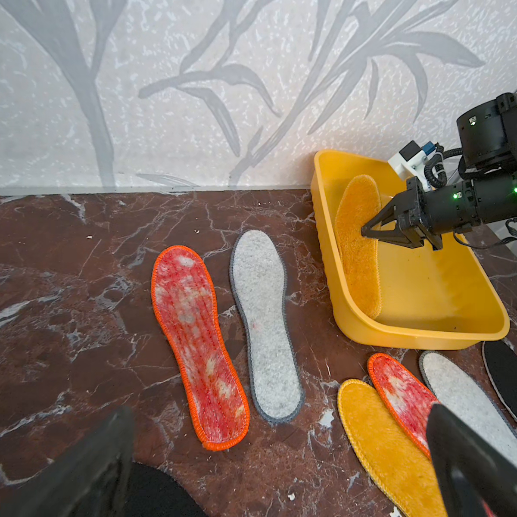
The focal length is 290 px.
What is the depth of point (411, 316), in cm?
44.3
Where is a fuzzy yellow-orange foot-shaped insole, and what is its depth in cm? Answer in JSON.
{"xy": [397, 464], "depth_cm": 30.6}
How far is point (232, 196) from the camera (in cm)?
50.5
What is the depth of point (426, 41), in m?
0.484
